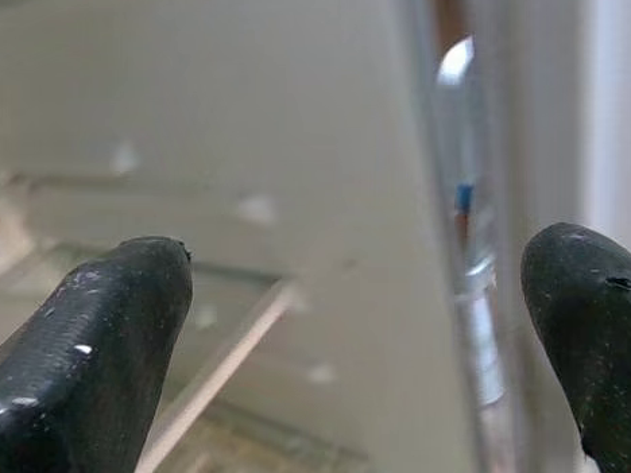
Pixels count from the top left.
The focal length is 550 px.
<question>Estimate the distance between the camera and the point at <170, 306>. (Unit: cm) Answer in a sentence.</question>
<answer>Its depth is about 9cm.</answer>
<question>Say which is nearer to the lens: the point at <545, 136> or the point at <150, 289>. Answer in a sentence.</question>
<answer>It looks like the point at <150, 289> is nearer.</answer>
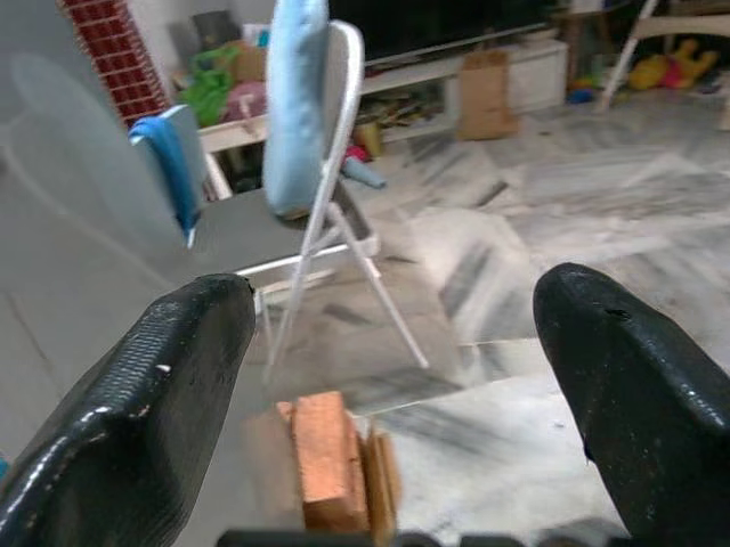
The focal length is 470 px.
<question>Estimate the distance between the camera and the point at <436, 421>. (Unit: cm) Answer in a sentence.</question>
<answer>Its depth is about 101cm.</answer>
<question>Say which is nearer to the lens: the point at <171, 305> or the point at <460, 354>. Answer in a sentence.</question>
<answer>It looks like the point at <171, 305> is nearer.</answer>
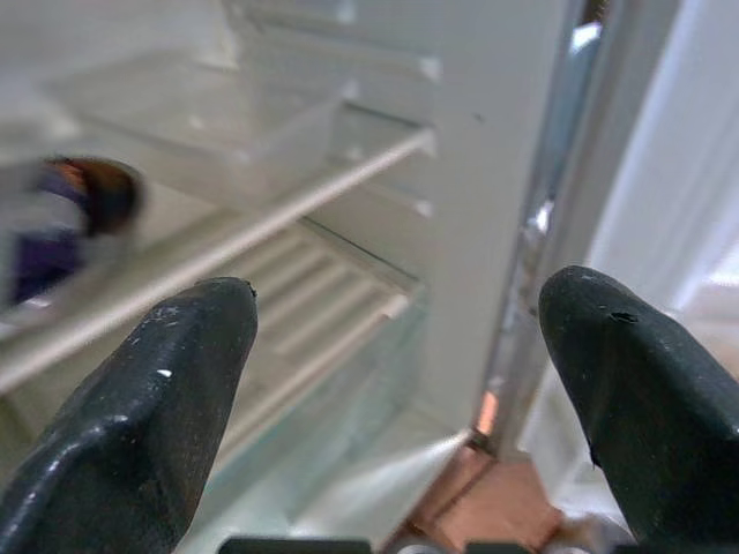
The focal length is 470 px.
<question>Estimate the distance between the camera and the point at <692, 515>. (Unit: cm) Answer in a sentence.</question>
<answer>Its depth is about 6cm.</answer>
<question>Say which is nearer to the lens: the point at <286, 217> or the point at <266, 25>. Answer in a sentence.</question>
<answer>It looks like the point at <286, 217> is nearer.</answer>
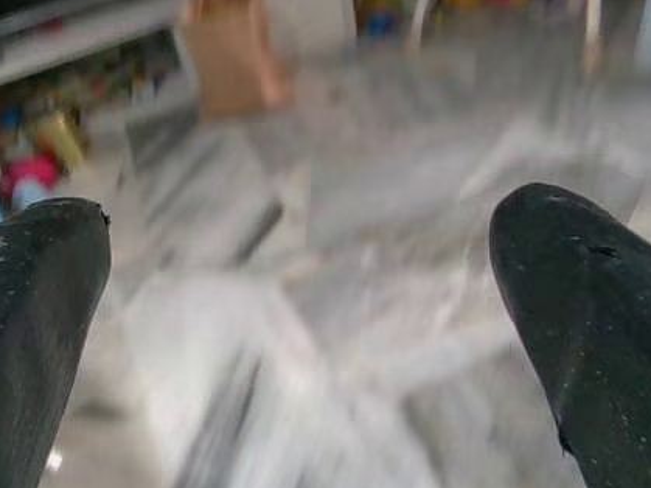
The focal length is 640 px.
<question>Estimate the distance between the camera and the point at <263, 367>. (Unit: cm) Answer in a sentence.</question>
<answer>Its depth is about 111cm.</answer>
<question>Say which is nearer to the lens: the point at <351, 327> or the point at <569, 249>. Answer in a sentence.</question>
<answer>It looks like the point at <569, 249> is nearer.</answer>
